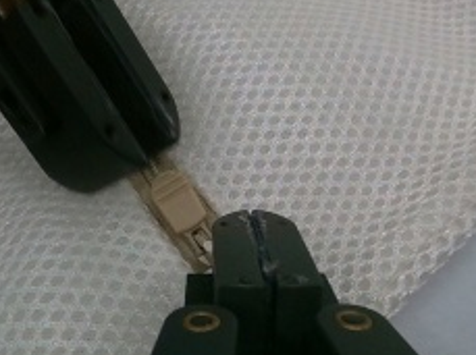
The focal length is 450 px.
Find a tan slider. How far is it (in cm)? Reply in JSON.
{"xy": [175, 210], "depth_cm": 10.0}
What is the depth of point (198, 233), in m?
0.10
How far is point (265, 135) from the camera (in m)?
0.11
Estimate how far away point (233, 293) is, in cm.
7.3
